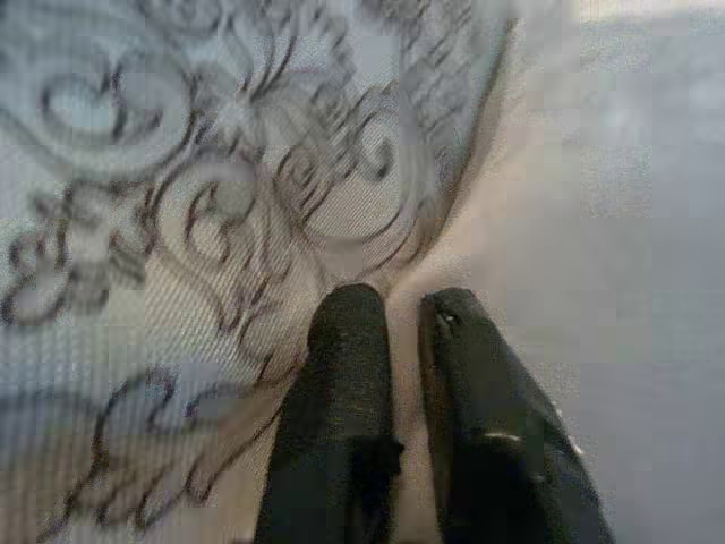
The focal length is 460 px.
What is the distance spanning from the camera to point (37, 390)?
2.64 inches

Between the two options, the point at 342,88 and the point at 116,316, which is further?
the point at 342,88

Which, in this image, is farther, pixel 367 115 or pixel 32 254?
pixel 367 115

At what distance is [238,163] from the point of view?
9.2 cm

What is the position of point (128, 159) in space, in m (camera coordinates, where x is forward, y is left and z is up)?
(0.078, 0.040, 0.019)

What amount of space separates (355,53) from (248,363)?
0.089m

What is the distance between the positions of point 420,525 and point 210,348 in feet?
0.153

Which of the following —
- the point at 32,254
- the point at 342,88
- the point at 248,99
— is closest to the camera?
the point at 32,254

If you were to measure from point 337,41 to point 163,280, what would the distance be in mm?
80

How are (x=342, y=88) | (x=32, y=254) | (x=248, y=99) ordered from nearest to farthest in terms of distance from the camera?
1. (x=32, y=254)
2. (x=248, y=99)
3. (x=342, y=88)

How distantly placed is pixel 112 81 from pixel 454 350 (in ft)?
0.235

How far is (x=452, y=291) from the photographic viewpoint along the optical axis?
3.50 inches

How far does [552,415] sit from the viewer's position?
6.7 centimetres

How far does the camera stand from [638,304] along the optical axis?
0.091m

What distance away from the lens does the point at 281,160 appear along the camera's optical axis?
0.337 feet

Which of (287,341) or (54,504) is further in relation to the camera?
(287,341)

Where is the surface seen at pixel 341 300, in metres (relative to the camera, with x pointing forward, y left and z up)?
(0.080, 0.004, -0.005)

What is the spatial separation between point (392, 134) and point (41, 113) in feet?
0.299

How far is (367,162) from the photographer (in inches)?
5.01

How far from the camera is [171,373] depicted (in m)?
0.078

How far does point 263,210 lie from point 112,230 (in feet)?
0.097

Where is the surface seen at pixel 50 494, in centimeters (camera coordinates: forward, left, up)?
(6.9, 4.7, -3.3)

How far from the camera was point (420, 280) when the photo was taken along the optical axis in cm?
13.0
